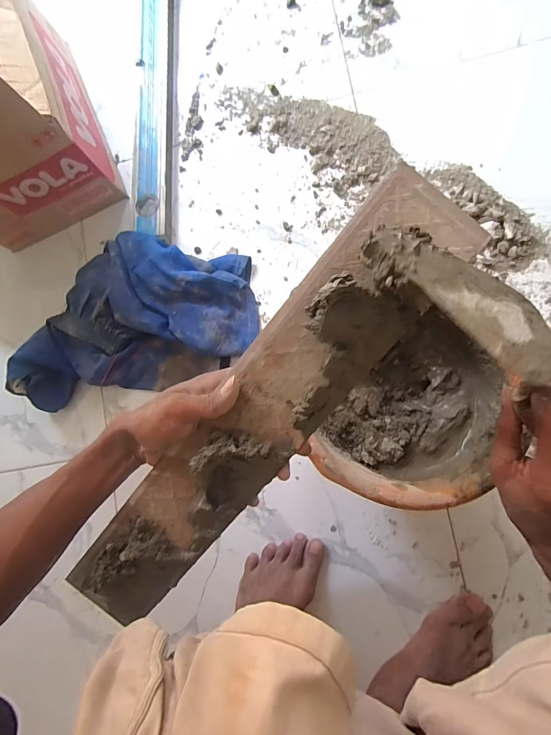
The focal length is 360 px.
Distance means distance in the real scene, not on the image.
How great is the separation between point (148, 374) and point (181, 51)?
55.7 cm

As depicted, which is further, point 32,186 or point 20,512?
point 32,186

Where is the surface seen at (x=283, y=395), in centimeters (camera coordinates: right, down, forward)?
(0.7, 2.4, 30.9)

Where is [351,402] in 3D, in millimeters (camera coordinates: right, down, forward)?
(90, 42, 432)

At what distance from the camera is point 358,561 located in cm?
51.7

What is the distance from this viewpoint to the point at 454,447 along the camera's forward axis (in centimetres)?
40.7

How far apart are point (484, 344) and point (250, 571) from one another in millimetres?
463

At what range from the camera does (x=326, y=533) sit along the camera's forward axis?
20.61 inches

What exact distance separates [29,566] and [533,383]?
1.370 ft

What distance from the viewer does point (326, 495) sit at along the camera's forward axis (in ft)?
1.741

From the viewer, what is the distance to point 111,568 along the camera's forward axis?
328 mm

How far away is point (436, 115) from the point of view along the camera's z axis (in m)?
0.555

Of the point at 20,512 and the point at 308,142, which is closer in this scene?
the point at 20,512

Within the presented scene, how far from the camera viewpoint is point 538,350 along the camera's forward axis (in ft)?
0.805

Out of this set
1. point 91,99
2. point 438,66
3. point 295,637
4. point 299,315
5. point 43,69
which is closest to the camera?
point 295,637

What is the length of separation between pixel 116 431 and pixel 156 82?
1.998 ft

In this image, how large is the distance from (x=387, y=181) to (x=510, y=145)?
42.1 cm

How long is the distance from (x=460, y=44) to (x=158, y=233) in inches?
21.58

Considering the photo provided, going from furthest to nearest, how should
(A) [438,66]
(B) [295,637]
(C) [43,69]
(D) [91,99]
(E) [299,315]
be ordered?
(D) [91,99]
(A) [438,66]
(C) [43,69]
(E) [299,315]
(B) [295,637]

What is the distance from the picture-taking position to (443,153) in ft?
1.796

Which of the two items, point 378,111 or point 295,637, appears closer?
point 295,637

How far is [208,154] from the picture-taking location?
0.608 m

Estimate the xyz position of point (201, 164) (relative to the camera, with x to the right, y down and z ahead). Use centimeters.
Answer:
(-12.3, -34.1, 60.9)
